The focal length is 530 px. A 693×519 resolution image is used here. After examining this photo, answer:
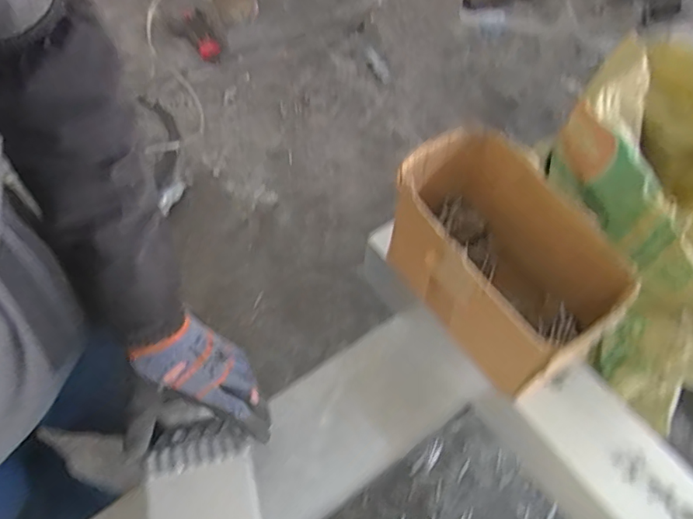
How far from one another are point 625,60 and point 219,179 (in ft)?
4.156

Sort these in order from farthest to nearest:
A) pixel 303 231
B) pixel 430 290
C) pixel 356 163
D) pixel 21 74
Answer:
pixel 356 163 → pixel 303 231 → pixel 430 290 → pixel 21 74

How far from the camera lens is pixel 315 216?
1.616 metres

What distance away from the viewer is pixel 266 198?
5.383 ft

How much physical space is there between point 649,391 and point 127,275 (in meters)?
0.654

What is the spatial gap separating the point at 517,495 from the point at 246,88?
1547 millimetres

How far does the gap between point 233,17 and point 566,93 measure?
126.6 cm

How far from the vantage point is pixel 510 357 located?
0.521 meters

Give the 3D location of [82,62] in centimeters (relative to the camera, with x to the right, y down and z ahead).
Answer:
(-19.7, -14.7, 39.5)

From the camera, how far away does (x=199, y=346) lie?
1.786 ft

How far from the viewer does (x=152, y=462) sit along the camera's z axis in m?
0.532

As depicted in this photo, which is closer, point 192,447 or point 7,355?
point 7,355

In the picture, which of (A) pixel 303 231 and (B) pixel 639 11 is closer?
(A) pixel 303 231

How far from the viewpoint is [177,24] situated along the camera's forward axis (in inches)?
80.97

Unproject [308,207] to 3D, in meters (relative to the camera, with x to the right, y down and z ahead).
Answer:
(-0.116, -0.159, 1.627)

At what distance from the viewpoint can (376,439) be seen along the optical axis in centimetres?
66.2

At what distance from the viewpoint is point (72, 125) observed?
0.415 m

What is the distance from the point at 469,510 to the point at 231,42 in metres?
1.714

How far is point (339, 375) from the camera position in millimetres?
693

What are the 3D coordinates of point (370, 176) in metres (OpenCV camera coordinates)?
(0.080, -0.270, 1.727)

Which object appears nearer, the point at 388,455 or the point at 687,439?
the point at 388,455

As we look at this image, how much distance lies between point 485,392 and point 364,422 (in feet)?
0.511

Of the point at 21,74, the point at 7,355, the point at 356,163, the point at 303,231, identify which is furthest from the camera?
the point at 356,163
